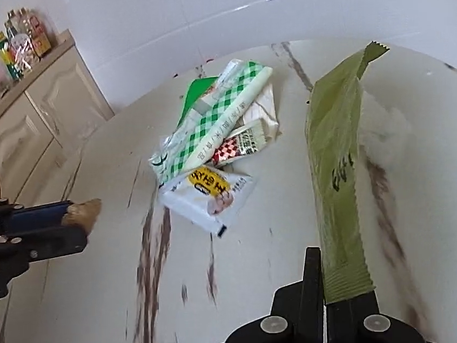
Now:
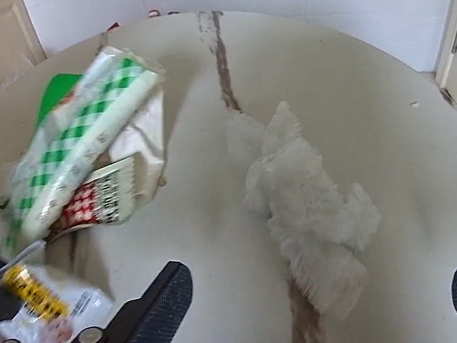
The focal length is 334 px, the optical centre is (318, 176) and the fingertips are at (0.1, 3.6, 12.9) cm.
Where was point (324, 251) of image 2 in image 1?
[381, 139]
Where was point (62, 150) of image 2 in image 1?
[216, 114]
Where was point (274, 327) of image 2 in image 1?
[360, 182]
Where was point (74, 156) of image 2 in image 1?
[225, 116]
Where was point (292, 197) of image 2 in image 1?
[361, 115]
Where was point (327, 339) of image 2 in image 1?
[390, 183]
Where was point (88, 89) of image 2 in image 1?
[225, 82]
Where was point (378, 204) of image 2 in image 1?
[410, 121]
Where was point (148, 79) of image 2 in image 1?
[267, 71]
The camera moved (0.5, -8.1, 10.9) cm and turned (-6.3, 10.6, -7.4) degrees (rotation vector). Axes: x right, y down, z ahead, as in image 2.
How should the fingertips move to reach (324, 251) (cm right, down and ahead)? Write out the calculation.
Match in image 1: (381, 139)
Lens distortion: small
Without the rotation = (381, 139) rotated by (6.3, -10.6, 7.4) degrees = (326, 107)
Parallax in y = 107 - 251 = -144 px
Pixels from centre = 107 - 176 = -69 px
Depth = (focal length × move down - pixels from centre × move ahead) / parallax = (334 × (-8.1) - (-69) × 10.9) / (-144) = (-2705.4 - (-752.1)) / (-144) = -1953.3 / (-144) = 13.6 cm
Right of the camera = (x - centre x) × depth / focal length = (324 - 318) × 13.6 / 334 = 0.2 cm
Down from the camera = (y - centre y) × depth / focal length = (251 - 176) × 13.6 / 334 = 3.1 cm
Offset = (right, down, depth) - fingertips = (0.2, 3.1, 13.6) - (0.1, 3.6, 12.9) = (0.1, -0.5, 0.7) cm
If I closed now, would that point be between the fingertips? maybe
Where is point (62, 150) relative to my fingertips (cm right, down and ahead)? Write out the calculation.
Match in image 1: (216, 114)
Lens distortion: noticeable, but triangulation still works here
Without the rotation = (216, 114) rotated by (6.3, -10.6, 7.4) degrees = (152, 50)
Parallax in y = 50 - 150 = -100 px
Pixels from centre = 50 - 176 = -126 px
Depth = (focal length × move down - pixels from centre × move ahead) / parallax = (334 × (-8.1) - (-126) × 10.9) / (-100) = (-2705.4 - (-1373.4)) / (-100) = -1332 / (-100) = 13.3 cm
Right of the camera ≈ -13.1 cm
Down from the camera ≈ -1.3 cm
Offset = (right, down, depth) - fingertips = (-13.1, -1.3, 13.3) - (0.1, 3.6, 12.9) = (-13.2, -4.9, 0.4) cm
If I closed now, would that point be between the fingertips? no
